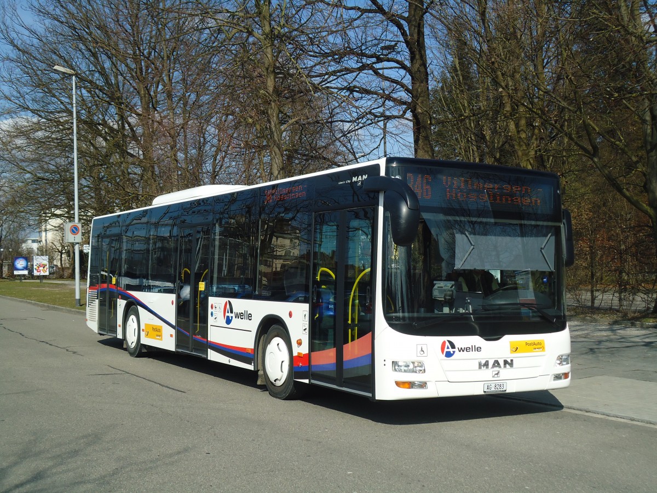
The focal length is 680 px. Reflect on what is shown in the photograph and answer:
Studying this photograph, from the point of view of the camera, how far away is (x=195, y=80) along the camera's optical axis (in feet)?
56.8

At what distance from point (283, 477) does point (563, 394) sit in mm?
5409

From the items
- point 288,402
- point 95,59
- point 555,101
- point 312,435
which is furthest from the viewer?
point 95,59

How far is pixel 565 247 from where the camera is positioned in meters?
8.27

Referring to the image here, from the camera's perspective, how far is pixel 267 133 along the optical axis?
1750cm

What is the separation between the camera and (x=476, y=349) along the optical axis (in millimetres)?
7453

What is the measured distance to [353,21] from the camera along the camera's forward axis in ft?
51.4

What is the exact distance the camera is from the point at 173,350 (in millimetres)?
12094

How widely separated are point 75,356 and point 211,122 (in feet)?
23.3

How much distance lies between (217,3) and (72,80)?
1334 cm

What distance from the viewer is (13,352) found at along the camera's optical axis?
45.3ft

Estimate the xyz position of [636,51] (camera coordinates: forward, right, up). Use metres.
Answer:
(12.68, 5.77, 3.66)

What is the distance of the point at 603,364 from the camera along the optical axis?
39.2ft

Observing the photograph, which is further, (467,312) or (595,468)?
(467,312)

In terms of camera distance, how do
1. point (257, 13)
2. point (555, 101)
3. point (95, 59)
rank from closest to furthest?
point (555, 101) → point (257, 13) → point (95, 59)

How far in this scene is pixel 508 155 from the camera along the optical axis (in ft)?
71.7

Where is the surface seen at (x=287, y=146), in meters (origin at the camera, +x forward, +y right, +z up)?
(18.38, -1.11, 2.71)

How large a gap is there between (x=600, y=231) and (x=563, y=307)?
12098 mm

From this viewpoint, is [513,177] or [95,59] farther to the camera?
[95,59]

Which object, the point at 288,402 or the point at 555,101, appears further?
the point at 555,101

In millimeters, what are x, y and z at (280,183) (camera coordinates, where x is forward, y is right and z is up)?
(9508, -673, 881)

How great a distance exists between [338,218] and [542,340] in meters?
2.79

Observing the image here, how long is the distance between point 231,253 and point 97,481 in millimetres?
5389
